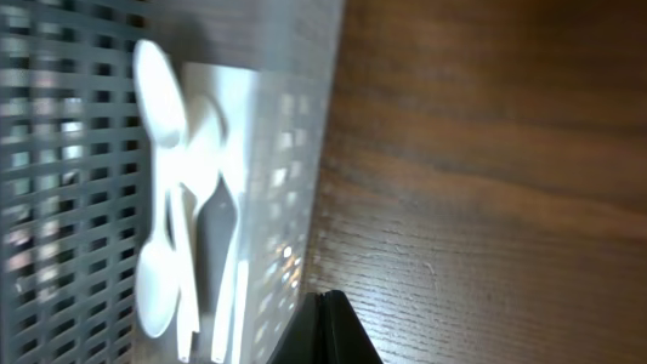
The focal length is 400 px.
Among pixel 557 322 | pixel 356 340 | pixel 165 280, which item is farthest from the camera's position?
pixel 165 280

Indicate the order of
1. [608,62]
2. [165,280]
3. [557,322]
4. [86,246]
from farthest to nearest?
[165,280], [86,246], [557,322], [608,62]

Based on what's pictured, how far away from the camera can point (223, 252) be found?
0.230 meters

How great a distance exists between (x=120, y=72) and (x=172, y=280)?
0.403ft

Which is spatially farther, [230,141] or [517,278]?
[230,141]

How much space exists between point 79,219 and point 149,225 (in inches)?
1.89

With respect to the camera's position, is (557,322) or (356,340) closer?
(356,340)

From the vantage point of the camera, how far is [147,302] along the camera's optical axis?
0.243m

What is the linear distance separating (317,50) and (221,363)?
7.66 inches

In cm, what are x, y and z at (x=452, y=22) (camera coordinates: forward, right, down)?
(17.7, 5.8, -7.2)

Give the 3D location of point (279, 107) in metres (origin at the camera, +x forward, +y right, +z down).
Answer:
(0.203, -0.023, -0.039)

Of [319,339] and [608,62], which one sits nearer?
[319,339]

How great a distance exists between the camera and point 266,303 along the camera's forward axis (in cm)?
22.5

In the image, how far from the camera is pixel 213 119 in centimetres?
21.6

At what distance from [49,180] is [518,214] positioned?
0.717 ft

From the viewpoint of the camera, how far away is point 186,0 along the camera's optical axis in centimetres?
21.0

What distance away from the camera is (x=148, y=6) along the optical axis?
0.208 metres

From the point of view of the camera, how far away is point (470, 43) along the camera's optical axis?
17.6 cm

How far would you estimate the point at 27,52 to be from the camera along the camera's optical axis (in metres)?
0.156

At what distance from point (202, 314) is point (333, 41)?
17.9 cm

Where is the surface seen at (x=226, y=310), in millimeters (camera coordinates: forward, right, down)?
(234, -58, 76)

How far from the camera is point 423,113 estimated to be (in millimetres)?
188

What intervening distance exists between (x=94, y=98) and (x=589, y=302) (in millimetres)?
254
